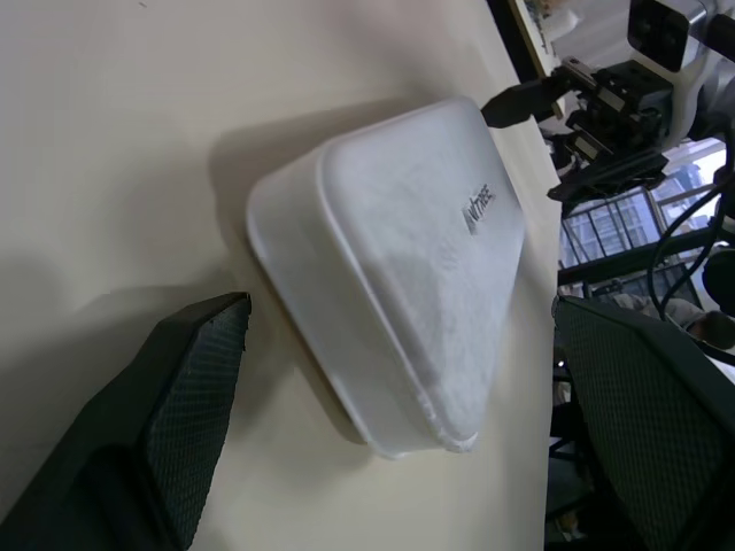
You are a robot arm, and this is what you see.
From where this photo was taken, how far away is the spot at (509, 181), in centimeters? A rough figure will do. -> 23 centimeters from the camera.
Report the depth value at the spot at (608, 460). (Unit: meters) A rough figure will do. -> I'd say 0.08 meters.
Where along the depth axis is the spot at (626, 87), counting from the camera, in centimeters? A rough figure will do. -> Around 25 centimeters.
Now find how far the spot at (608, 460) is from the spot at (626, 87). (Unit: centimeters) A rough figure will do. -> Best guess: 24 centimeters.
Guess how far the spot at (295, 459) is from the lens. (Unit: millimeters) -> 104 millimeters, roughly.
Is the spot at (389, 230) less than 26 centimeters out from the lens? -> Yes.
